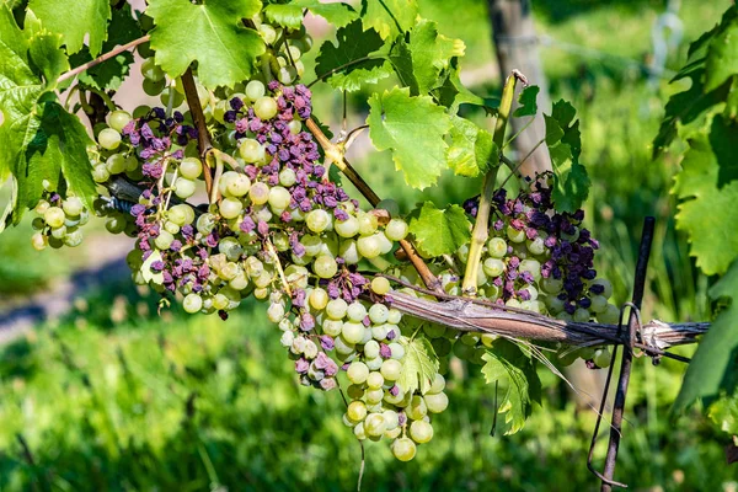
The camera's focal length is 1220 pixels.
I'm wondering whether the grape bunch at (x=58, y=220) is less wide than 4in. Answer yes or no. yes
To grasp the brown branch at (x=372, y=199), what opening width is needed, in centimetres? 0.7cm, roughly.
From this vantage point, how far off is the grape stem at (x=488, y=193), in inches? About 31.9in.
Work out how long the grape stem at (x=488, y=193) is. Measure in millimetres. About 151mm.
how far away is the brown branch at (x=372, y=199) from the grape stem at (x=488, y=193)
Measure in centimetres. The distance is about 7.9cm.
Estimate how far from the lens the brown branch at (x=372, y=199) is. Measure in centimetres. 82.4cm.
